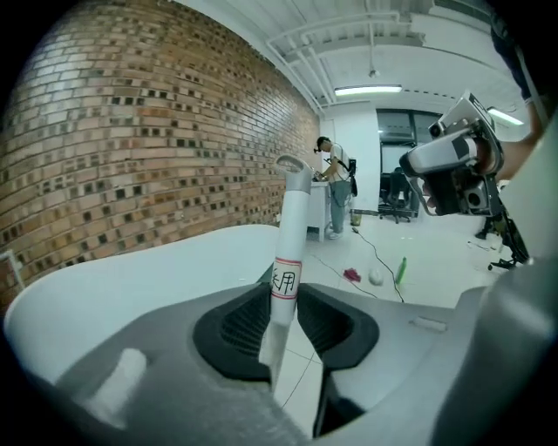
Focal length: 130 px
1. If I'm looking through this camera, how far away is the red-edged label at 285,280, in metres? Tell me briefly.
Depth: 0.10 m.
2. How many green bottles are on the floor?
Just one.
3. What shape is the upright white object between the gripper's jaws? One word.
Cylindrical
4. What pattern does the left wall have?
It has rows of tan and reddish-brown bricks with visible mortar lines.
